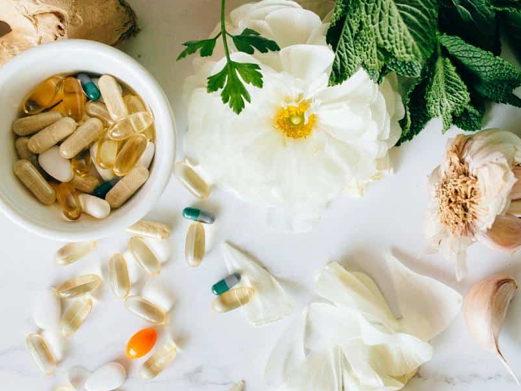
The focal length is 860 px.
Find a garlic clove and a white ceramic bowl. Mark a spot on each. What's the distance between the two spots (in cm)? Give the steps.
Garlic clove: at (489, 313), depth: about 40.4 cm
White ceramic bowl: at (4, 140), depth: about 37.6 cm
Gap across the image: about 23.1 cm
Depth gap = 40.4 - 37.6 = 2.8 cm
Distance = sqrt(gap across the image^2 + depth gap^2) = sqrt(23.1^2 + 2.8^2) = 23.3 cm
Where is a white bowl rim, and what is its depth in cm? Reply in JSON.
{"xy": [160, 156], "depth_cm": 36.6}
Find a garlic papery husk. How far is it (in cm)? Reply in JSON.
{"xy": [491, 197], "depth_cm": 36.6}
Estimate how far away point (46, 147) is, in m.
0.39
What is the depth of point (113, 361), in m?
0.43
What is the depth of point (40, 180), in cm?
38.0
